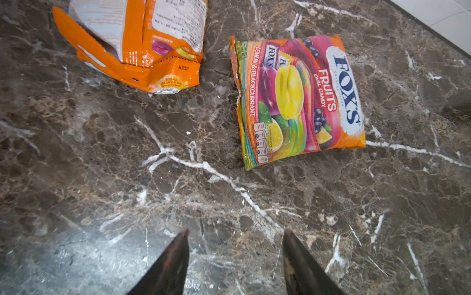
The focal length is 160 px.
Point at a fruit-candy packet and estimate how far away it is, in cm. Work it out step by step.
Location: (300, 114)
Opposite edges: (290, 39), (305, 153)
Size in pixels = sqrt((305 - 290)^2 + (153 - 39)^2) = 115 px
Physical size: about 11.9 cm
Distance from the camera = focal length * physical size / size in pixels = 160 * 11.9 / 115 = 16.6 cm
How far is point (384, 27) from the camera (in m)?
0.245
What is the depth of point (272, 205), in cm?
19.5
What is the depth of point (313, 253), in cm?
20.0
